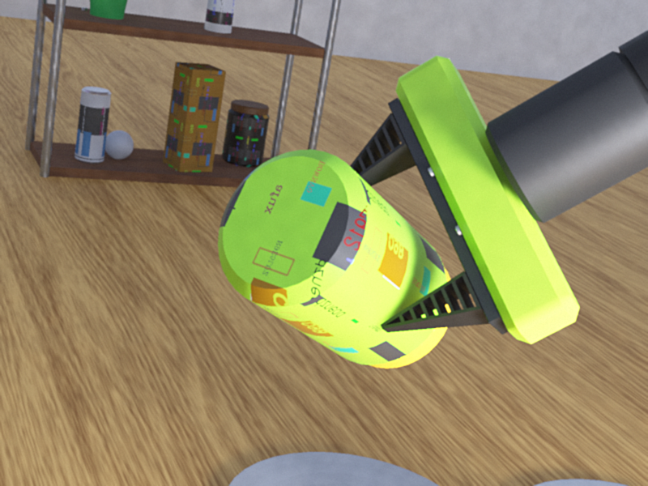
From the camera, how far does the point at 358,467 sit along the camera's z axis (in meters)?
1.08

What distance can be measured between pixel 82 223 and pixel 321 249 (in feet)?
4.32

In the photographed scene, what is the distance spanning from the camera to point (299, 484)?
1.04 meters

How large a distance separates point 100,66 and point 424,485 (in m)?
2.31

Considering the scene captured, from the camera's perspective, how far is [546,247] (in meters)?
0.48

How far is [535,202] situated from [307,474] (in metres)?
0.63

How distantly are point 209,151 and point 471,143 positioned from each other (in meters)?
1.60

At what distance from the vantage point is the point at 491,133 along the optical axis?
0.49 m

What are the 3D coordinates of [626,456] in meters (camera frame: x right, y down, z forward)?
(0.342, 0.242, 1.237)

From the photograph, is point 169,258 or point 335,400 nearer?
point 335,400

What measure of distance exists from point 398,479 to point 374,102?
2.36 metres

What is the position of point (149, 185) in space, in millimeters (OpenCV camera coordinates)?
(-319, -104, 1994)

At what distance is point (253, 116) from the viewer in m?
2.15

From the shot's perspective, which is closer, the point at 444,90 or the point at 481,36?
the point at 444,90

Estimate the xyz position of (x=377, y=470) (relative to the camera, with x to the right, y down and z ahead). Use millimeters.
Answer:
(53, 224, 1078)

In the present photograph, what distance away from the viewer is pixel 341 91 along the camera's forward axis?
3440 mm

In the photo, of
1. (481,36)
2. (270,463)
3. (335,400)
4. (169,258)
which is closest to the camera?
(270,463)

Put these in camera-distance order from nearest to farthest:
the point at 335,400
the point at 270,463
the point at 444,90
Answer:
the point at 444,90 < the point at 270,463 < the point at 335,400

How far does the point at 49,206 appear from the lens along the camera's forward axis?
177.5 cm

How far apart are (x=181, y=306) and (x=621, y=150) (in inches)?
40.82

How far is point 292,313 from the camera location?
18.68 inches

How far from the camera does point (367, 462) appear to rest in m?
1.09
